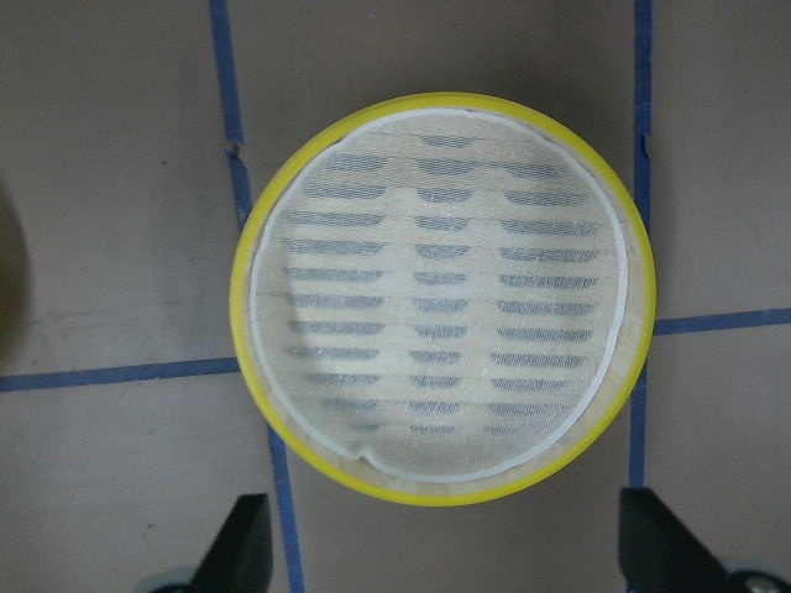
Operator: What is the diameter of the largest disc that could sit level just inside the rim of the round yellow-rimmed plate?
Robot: 21cm
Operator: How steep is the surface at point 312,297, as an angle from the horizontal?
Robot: 3°
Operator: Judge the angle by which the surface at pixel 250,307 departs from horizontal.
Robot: 58°
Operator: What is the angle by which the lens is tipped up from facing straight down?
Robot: 13°
